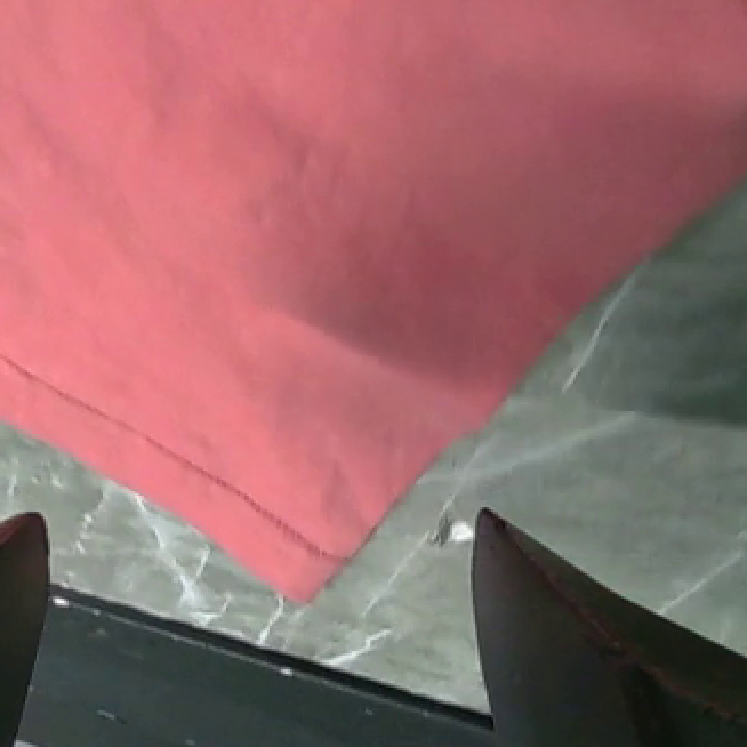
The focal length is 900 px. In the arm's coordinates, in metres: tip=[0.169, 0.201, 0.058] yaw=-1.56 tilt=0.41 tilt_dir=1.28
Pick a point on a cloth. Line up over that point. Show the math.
Cloth: pixel (227, 179)
Going straight down, the gripper lands at: (354, 365)
Offset right in the picture ≈ -0.026 m
Offset up in the picture ≈ 0.037 m
Picture right, in the arm's axes = (cos(yaw), sin(yaw)) = (cos(-1.56), sin(-1.56)) = (0.011, -1.000)
Picture up, in the arm's axes = (-sin(yaw), cos(yaw)) = (1.000, 0.011)
Move = offset right · picture right + offset up · picture up = -0.026 · (0.011, -1.000) + 0.037 · (1.000, 0.011) = (0.037, 0.026) m
New position = tip + move = (0.169, 0.201) + (0.037, 0.026) = (0.206, 0.227) m
Distance to move = √(0.037² + 0.026²) = 0.045 m
Lined up already (within 0.02 m)? 0.045 ≥ 0.02, so no
